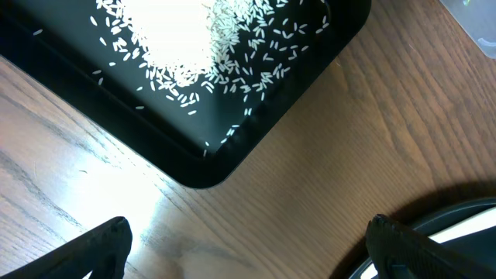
| left or right from the fingertips to the shallow black tray at (49,56) | left |
| Own-frame vertical end effector shift toward the shallow black tray at (49,56) | up |
| fingertip approach distance the shallow black tray at (49,56) | 11.1 centimeters |
